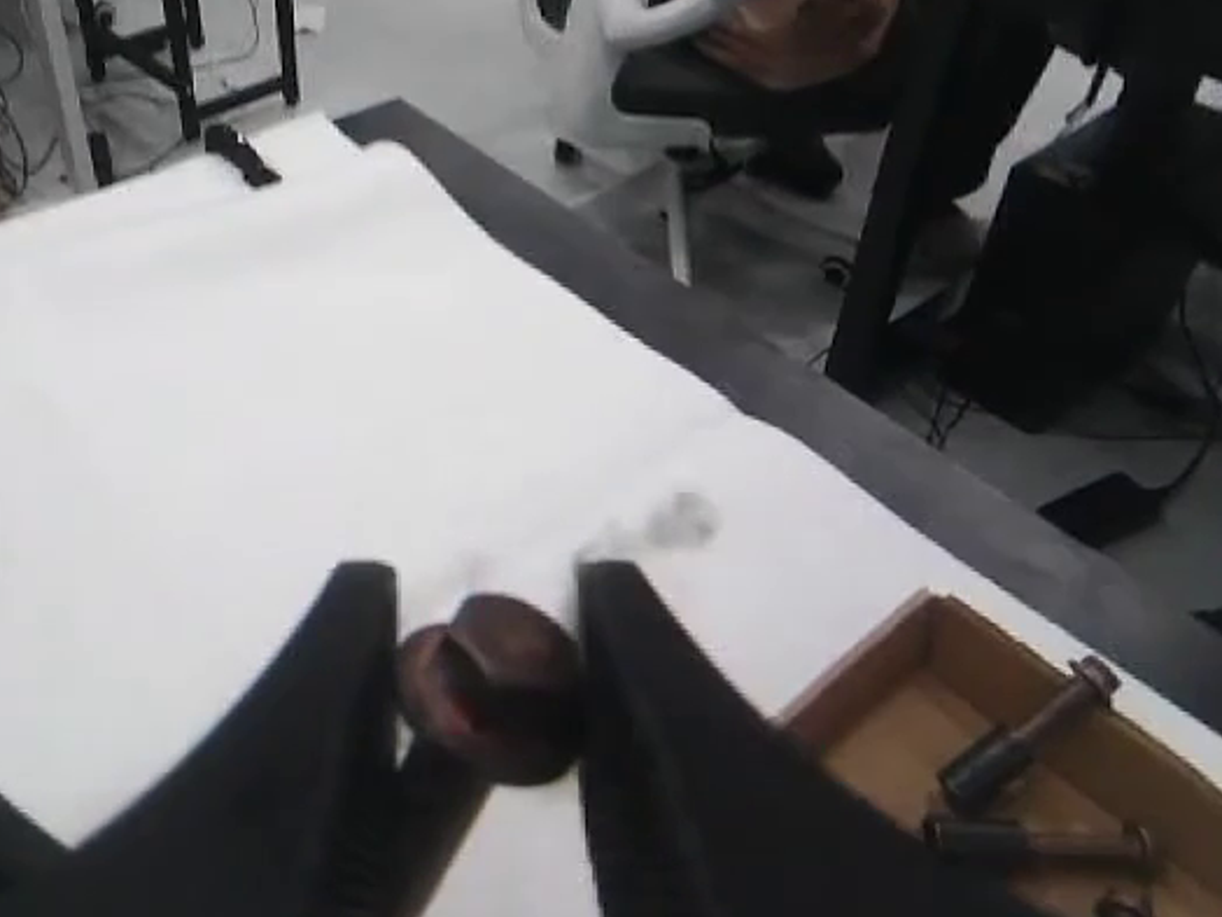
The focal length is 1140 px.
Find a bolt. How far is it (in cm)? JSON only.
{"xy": [975, 778], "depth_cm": 44.0}
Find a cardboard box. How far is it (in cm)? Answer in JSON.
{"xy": [938, 673], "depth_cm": 50.0}
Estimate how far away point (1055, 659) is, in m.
0.51
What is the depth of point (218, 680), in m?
0.49
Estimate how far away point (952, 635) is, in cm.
49.0
